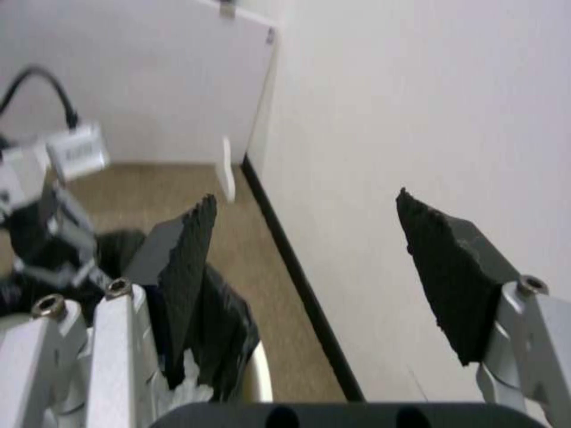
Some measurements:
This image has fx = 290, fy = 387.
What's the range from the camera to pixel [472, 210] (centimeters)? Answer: approximately 48.9 cm
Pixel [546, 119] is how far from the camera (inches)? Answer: approximately 15.9 in
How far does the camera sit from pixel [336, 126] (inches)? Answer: approximately 28.7 in
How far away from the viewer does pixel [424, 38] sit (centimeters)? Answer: approximately 53.2 cm
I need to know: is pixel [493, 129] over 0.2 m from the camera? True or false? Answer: true
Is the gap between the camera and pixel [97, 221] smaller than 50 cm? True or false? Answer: false
